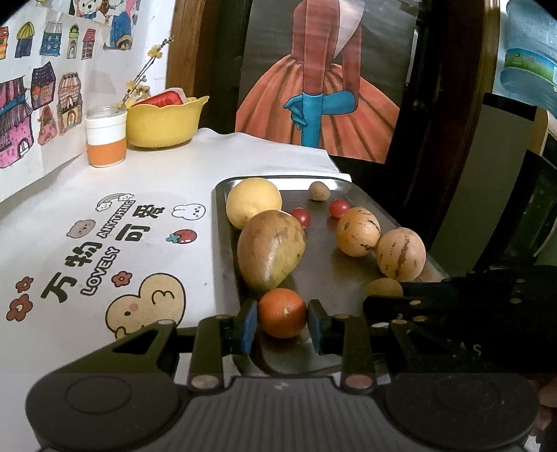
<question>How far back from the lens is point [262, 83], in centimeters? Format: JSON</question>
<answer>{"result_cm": 78.9}</answer>
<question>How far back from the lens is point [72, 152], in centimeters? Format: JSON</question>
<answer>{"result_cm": 33.8}</answer>
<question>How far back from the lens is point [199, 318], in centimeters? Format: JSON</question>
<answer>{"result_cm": 16.9}</answer>
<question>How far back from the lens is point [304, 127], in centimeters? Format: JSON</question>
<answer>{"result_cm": 88.5}</answer>
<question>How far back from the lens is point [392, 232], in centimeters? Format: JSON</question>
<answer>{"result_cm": 22.3}</answer>
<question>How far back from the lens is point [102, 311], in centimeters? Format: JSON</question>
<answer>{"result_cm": 15.4}</answer>
